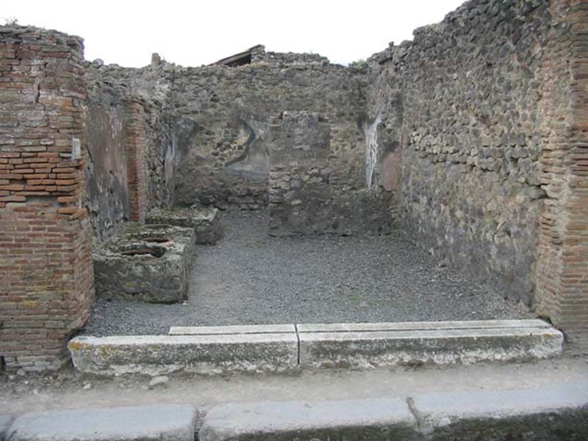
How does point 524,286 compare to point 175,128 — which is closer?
point 524,286

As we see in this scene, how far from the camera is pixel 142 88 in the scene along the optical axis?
11945 mm

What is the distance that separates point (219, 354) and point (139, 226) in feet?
12.3

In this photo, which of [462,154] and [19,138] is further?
[462,154]

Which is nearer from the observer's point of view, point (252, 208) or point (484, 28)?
point (484, 28)

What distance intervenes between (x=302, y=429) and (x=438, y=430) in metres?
0.96

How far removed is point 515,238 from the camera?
5176 millimetres

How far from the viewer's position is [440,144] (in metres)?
7.12

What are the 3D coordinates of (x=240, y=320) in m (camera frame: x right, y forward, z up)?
(-0.50, 5.01, -0.95)

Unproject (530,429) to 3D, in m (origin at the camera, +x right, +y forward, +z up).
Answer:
(1.66, 3.72, -1.47)

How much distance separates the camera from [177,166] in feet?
37.4

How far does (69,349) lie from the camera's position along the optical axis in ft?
13.7

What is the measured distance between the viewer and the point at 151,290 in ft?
17.5

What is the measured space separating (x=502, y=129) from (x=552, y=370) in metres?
2.42

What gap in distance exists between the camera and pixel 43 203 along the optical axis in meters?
4.07

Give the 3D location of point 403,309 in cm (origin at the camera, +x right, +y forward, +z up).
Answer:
(113, 541, -92)

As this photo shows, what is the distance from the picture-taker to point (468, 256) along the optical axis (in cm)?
631

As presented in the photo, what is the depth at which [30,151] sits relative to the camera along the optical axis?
157 inches

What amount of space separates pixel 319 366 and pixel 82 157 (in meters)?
2.56

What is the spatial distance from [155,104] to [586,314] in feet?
26.6

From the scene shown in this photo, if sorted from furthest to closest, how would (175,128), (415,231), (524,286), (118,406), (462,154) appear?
(175,128)
(415,231)
(462,154)
(524,286)
(118,406)

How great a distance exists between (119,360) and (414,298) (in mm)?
3184

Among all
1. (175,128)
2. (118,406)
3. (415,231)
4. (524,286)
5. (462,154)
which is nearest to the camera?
(118,406)
